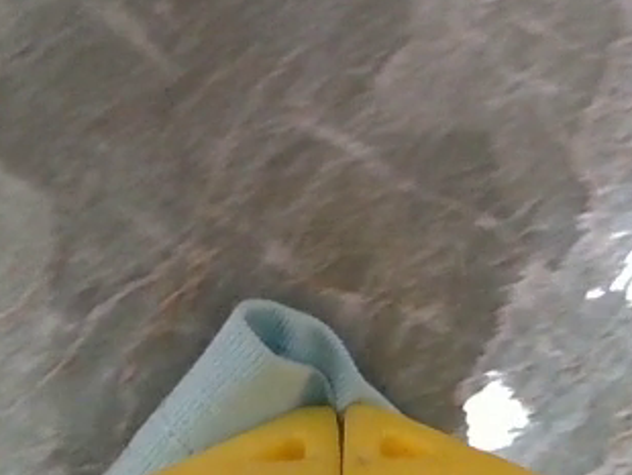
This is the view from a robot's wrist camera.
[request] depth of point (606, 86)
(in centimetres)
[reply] Depth: 8.7 centimetres.
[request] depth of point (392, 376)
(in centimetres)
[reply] Depth: 9.8 centimetres.
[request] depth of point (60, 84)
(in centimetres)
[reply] Depth: 8.4 centimetres.
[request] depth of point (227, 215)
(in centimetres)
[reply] Depth: 9.0 centimetres.
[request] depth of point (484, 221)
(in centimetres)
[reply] Depth: 9.2 centimetres.
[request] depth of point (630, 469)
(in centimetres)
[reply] Depth: 10.4 centimetres.
